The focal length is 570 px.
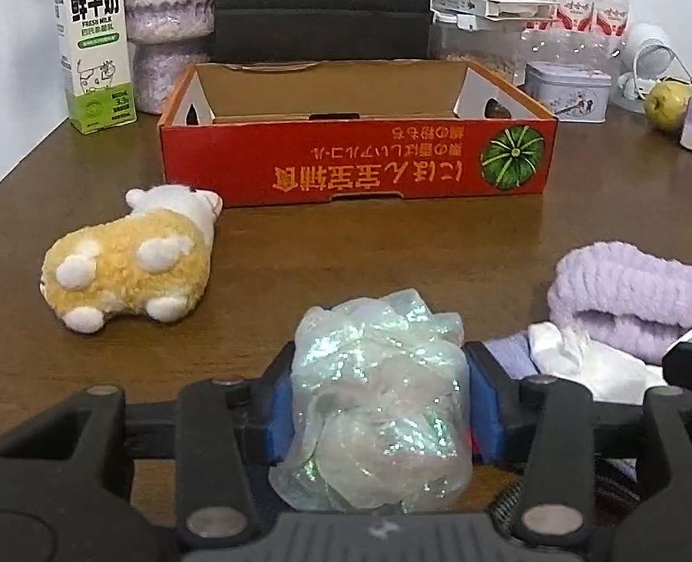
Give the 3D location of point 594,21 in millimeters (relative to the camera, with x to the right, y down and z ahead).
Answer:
(347, -357, 688)

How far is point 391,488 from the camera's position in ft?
0.383

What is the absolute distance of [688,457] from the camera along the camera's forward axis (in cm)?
6.9

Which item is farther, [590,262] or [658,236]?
[658,236]

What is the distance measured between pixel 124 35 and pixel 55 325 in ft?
1.358

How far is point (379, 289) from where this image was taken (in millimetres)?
366

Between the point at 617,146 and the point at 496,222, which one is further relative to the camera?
the point at 617,146

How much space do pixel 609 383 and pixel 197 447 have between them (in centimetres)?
22.7

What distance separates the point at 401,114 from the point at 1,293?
1.584ft

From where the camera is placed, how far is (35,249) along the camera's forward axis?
1.303 ft

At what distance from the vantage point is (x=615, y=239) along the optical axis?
16.67 inches

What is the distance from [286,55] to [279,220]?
11.70 inches

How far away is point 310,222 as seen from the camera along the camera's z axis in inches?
17.32

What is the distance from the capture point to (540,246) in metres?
0.412

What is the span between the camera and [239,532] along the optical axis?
0.204 ft

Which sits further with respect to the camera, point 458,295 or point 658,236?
point 658,236

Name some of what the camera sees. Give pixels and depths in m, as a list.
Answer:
- bag [379,393]: 0.127 m
- box [358,156]: 0.442 m

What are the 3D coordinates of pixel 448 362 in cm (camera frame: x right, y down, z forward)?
(2.4, 1.9, 13.2)
